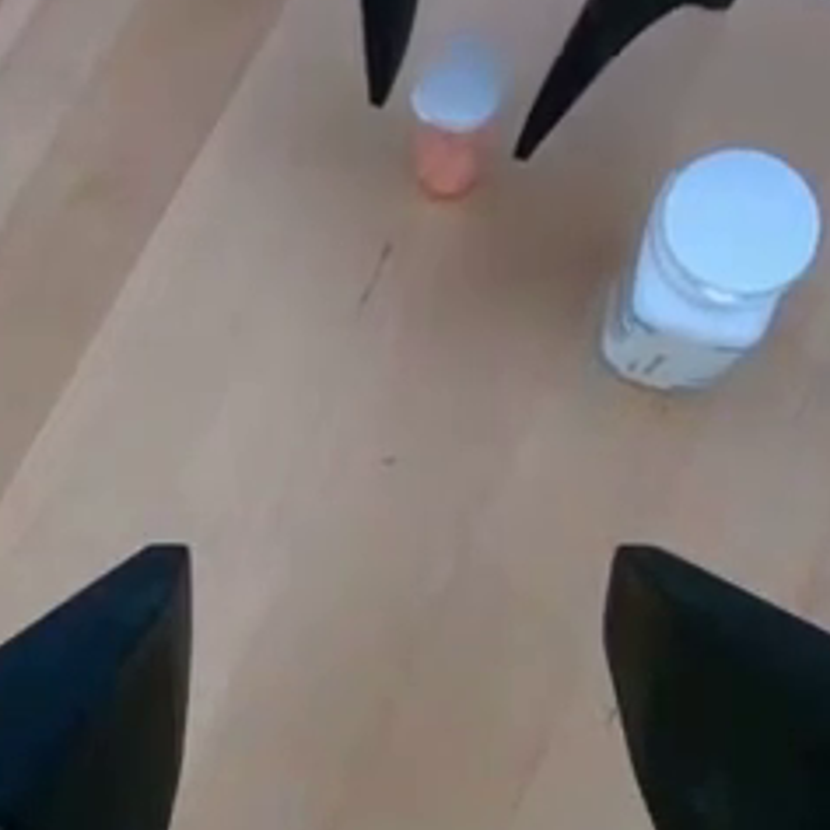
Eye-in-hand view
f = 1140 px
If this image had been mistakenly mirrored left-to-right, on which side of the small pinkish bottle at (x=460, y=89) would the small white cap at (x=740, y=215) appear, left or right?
Left

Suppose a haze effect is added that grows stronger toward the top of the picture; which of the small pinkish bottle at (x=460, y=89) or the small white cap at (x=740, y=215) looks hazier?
The small pinkish bottle

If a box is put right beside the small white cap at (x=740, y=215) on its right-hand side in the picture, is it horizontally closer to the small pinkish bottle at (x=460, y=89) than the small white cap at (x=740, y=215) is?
No

